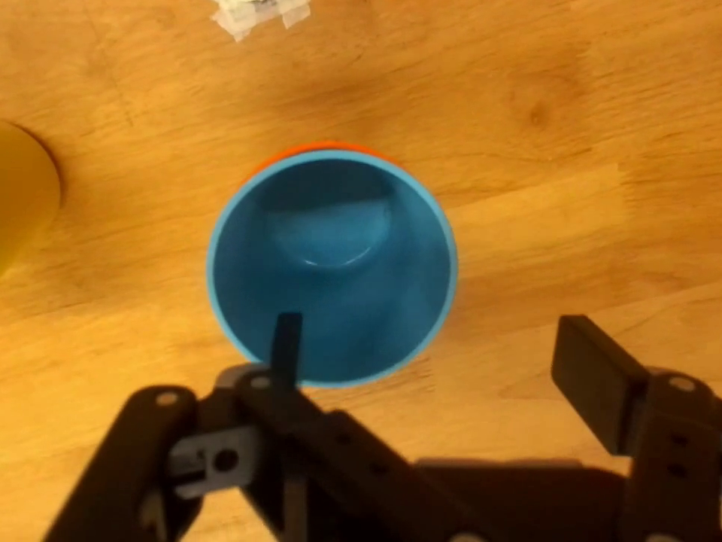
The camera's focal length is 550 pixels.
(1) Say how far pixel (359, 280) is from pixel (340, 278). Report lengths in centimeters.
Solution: 1.2
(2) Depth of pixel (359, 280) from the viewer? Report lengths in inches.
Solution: 9.7
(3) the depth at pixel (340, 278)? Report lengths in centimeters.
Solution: 25.4
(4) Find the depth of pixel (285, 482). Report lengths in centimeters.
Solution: 9.9
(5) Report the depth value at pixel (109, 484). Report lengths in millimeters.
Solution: 85
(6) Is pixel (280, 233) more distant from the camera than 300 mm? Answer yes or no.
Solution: no
